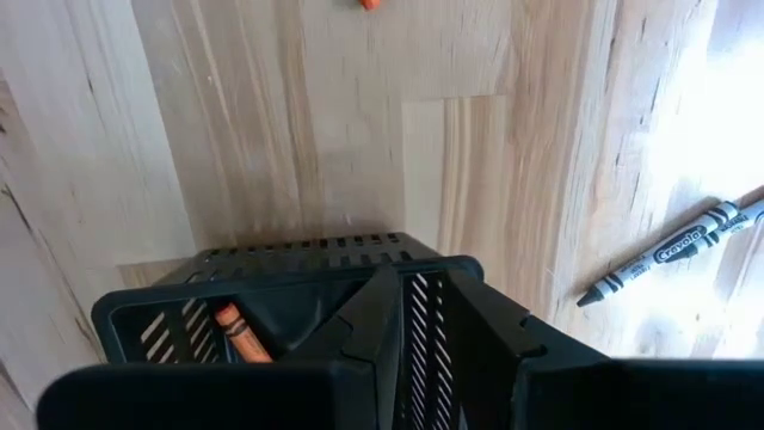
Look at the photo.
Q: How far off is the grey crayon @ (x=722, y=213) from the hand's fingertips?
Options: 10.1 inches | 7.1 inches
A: 7.1 inches
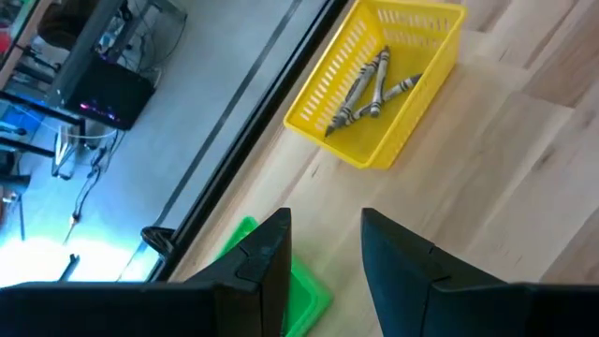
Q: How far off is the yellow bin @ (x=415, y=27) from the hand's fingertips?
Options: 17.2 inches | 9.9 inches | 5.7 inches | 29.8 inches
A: 9.9 inches
